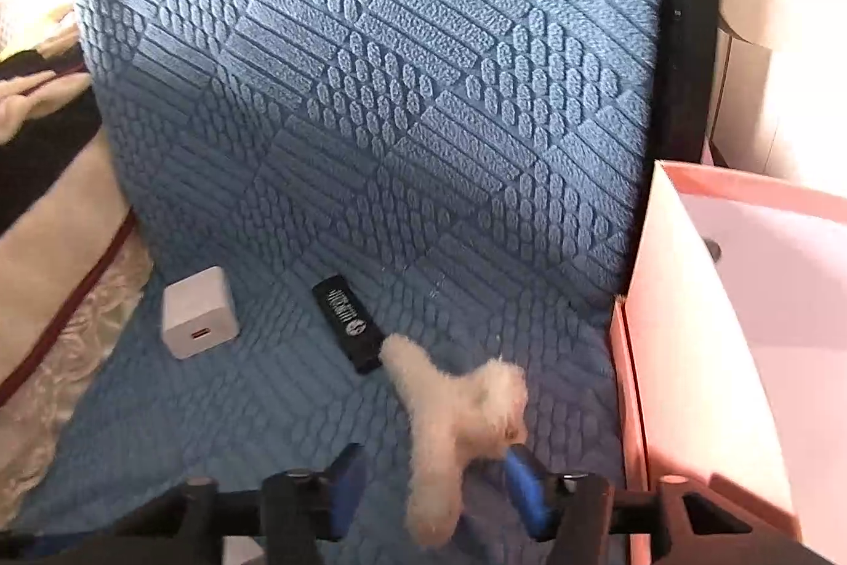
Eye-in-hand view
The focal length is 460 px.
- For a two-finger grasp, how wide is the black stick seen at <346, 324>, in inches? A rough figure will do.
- 1 inch
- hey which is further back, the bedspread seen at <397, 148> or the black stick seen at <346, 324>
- the black stick
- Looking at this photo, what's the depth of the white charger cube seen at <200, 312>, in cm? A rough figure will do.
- 24 centimeters
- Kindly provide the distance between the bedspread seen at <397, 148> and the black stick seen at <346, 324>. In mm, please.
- 96 millimeters
